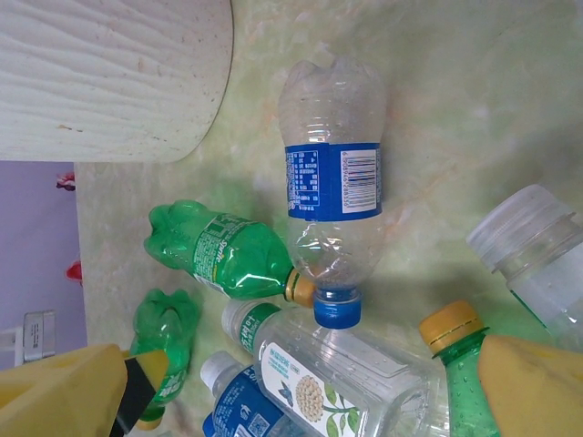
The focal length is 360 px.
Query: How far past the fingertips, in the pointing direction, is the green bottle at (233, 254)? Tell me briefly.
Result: About 150 millimetres, forward only.
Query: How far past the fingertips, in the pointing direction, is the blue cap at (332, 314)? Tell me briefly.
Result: About 103 millimetres, forward only.
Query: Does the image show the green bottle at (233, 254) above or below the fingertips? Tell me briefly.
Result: The green bottle at (233, 254) appears above the fingertips in the image.
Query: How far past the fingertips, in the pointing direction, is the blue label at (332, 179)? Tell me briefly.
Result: About 111 millimetres, forward only.
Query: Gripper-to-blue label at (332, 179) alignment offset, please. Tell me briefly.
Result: It needs 19 millimetres right and 12 millimetres up.
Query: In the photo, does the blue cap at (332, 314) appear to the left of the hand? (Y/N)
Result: N.
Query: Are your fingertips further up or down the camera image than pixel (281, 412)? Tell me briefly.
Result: The fingertips are further up in the camera image.
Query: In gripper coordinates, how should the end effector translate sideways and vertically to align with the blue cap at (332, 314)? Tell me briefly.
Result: Move 22 millimetres right and 72 millimetres down.
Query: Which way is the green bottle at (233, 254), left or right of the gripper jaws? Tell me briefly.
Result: That's left.
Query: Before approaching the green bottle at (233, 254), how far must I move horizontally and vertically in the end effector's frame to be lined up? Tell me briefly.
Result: It's 45 millimetres left and 57 millimetres down.
